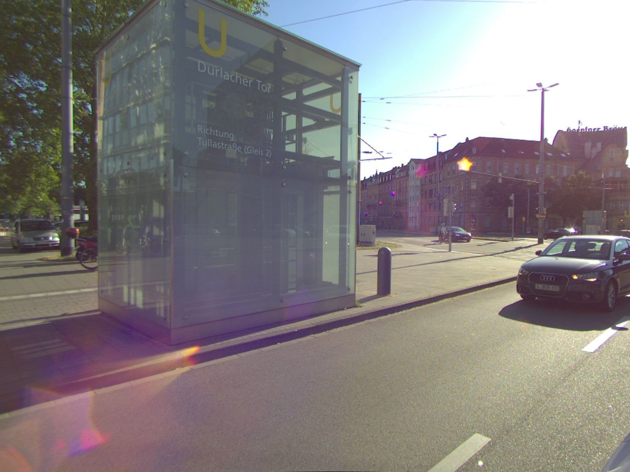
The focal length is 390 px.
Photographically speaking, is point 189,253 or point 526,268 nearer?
point 189,253

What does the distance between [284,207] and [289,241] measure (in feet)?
1.67

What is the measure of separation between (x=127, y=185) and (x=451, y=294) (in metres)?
6.75

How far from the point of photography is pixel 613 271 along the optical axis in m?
7.10

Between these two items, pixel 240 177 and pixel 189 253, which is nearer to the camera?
pixel 189 253

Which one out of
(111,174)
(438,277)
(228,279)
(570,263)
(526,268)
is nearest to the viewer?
(228,279)

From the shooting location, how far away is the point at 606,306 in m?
7.17

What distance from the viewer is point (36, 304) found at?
7.61 metres

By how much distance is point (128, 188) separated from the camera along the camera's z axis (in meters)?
5.68

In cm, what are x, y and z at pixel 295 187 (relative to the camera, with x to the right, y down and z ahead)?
(-29, -71, 601)

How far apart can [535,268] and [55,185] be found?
47.3m

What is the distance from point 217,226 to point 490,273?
9.58 m

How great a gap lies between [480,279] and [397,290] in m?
3.26

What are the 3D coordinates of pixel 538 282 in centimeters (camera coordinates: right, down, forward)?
(447, 90, 761)

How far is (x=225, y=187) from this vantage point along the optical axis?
16.9ft

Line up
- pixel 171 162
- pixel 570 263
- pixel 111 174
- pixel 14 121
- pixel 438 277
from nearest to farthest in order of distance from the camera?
pixel 171 162 → pixel 111 174 → pixel 570 263 → pixel 438 277 → pixel 14 121

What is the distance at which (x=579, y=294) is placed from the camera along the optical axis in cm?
705

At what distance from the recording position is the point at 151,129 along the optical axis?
16.8 ft

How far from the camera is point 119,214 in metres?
6.05

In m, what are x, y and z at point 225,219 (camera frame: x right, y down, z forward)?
(-1.16, -0.21, 5.15)

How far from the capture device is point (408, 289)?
8799 mm

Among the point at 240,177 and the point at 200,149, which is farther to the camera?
the point at 240,177

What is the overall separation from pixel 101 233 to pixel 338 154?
4105 millimetres
